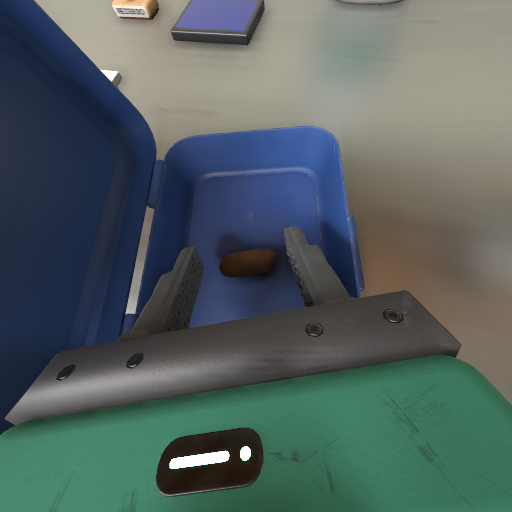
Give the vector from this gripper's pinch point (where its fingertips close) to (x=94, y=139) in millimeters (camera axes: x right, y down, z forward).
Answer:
(-105, -78, 2)

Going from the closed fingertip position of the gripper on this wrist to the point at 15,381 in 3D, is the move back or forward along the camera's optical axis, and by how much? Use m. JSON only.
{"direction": "back", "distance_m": 0.047}

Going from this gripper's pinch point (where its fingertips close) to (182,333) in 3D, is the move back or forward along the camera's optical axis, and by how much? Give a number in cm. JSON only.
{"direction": "back", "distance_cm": 8.6}

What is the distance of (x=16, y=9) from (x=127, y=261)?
0.14m

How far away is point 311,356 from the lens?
0.170 ft

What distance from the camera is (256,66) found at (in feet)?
0.86

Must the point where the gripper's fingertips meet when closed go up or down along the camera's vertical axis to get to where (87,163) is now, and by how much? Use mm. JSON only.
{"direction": "up", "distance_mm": 59}

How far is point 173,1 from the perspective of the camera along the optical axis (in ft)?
1.09

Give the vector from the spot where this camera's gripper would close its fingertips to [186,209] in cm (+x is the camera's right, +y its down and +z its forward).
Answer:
(-5.4, -3.8, 4.7)

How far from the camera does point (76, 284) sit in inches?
5.29

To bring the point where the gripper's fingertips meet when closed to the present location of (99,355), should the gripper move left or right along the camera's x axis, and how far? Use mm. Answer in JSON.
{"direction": "left", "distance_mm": 37}

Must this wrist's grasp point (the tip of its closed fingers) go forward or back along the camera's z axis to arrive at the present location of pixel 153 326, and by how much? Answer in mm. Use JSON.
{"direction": "back", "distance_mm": 64}

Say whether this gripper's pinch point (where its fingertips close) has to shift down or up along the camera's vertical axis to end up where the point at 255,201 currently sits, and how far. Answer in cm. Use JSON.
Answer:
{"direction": "up", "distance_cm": 4.5}

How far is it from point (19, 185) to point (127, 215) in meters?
0.06

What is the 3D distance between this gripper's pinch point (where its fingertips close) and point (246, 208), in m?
0.06

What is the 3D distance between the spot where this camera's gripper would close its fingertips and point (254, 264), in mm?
15

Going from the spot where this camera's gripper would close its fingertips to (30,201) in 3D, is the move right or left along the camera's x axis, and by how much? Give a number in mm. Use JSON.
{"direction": "left", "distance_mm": 113}

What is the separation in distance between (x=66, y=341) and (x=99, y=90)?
16.1 cm

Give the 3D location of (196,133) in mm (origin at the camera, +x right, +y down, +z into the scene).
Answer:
(-65, -135, 239)

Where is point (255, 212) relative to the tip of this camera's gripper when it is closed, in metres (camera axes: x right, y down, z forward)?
(0.009, -0.034, 0.042)
